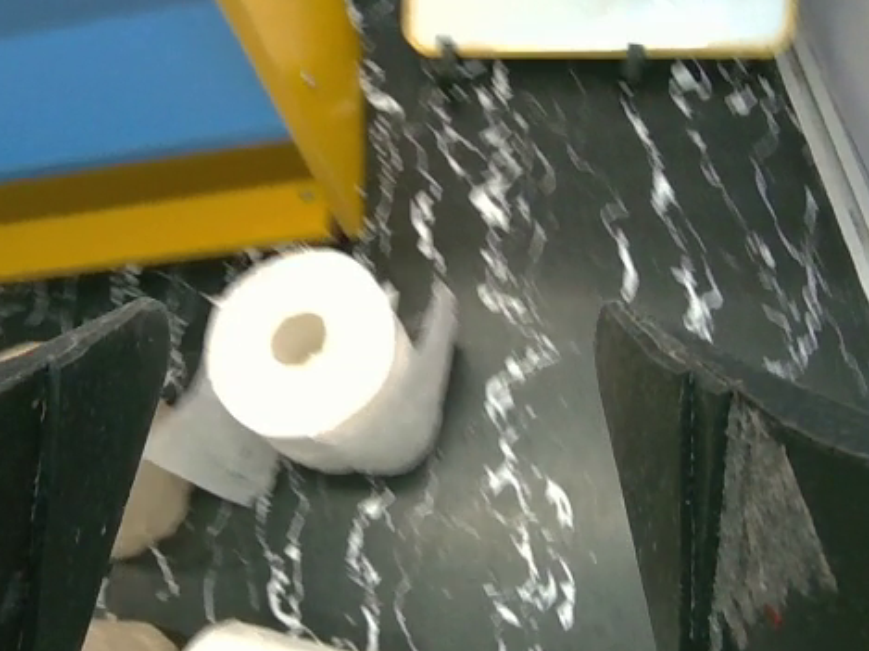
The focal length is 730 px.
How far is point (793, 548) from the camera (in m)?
0.074
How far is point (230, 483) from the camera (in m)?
0.457
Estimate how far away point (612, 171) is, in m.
0.544
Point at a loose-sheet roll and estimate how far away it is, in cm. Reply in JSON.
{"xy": [314, 366], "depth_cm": 40.4}
